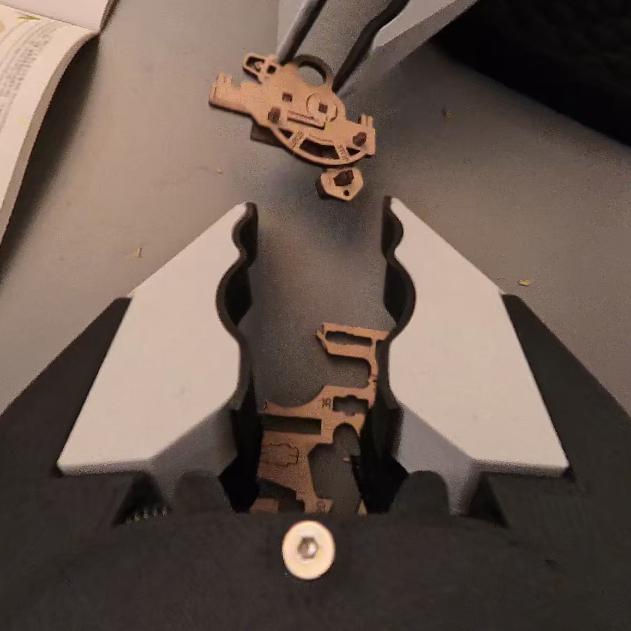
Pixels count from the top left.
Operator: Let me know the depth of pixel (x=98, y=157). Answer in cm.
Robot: 15.3 centimetres
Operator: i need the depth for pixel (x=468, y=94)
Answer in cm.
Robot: 18.2 centimetres
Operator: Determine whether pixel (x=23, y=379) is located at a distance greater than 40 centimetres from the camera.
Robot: no
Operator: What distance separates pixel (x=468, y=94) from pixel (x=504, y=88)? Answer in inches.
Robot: 0.8 inches
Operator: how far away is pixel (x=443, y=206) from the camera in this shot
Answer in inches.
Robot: 6.8 inches
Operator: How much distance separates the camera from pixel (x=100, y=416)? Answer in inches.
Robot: 2.9 inches
